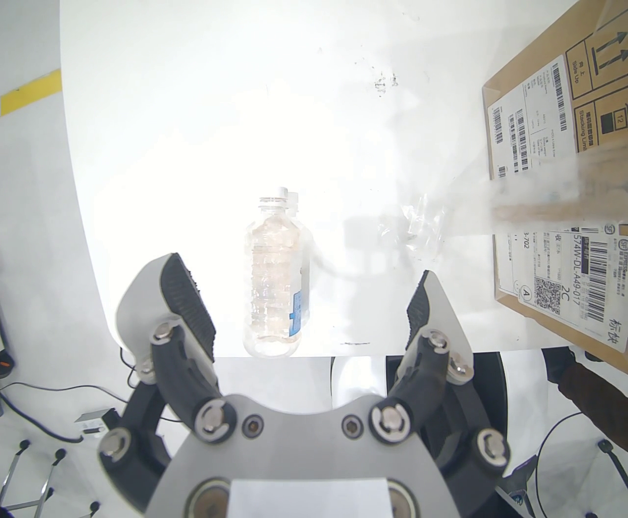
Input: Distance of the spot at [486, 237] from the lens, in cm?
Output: Maybe 26.1 centimetres.
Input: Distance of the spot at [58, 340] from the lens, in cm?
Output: Maybe 108.3 centimetres.
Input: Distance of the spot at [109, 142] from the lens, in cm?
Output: Maybe 28.6 centimetres.
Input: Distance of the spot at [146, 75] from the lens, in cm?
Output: Maybe 26.6 centimetres.
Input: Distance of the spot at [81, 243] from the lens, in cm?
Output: Maybe 100.6 centimetres.
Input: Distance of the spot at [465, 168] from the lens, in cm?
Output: Maybe 25.1 centimetres.
